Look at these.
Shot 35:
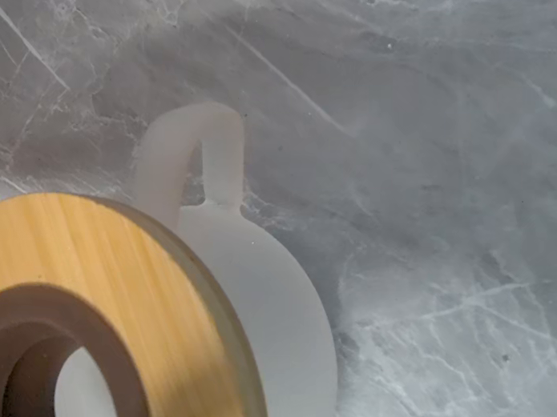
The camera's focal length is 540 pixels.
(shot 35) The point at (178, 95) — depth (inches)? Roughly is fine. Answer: roughly 9 inches
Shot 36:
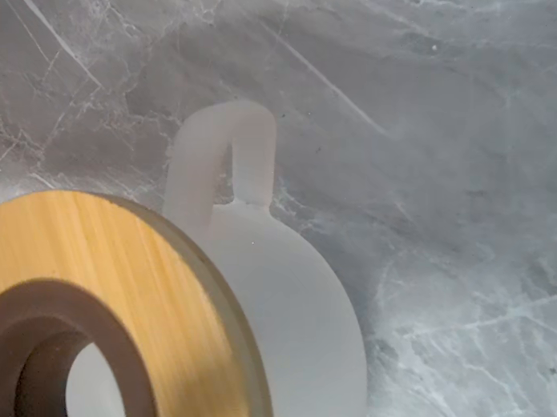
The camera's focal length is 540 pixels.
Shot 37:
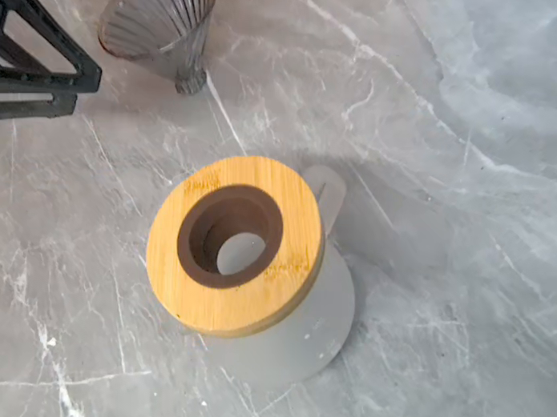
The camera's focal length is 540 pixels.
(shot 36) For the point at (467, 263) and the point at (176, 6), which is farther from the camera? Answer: the point at (176, 6)
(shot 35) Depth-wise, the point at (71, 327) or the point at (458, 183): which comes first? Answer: the point at (71, 327)
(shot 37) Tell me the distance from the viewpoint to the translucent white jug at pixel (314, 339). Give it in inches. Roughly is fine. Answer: roughly 12 inches
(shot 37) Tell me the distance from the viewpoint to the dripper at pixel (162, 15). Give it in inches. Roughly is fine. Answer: roughly 19 inches
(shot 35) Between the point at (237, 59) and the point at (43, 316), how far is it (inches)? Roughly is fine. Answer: roughly 5 inches
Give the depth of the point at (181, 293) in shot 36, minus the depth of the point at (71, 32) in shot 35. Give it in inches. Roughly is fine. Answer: -5 inches
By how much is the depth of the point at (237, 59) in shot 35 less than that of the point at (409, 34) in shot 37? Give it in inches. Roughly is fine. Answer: 10 inches
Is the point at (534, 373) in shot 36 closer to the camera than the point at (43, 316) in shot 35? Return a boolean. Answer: false
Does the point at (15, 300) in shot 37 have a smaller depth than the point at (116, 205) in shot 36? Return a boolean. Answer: false
